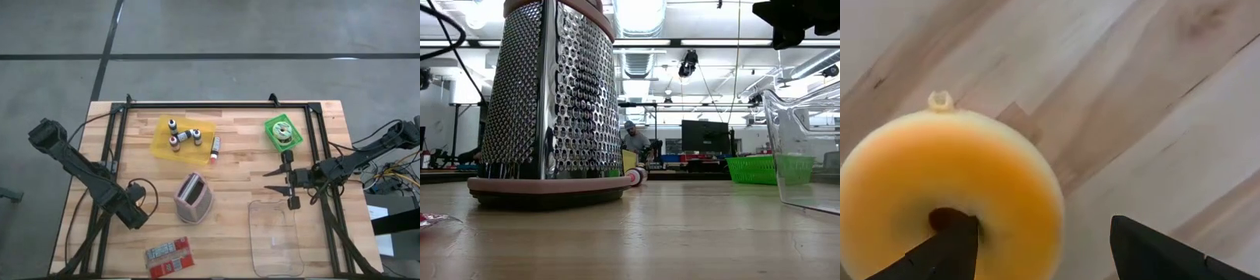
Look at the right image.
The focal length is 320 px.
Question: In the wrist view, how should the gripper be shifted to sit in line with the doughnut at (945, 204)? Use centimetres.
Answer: left: 3.4, then up: 0.9

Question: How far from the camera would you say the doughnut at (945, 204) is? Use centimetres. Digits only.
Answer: 10.6

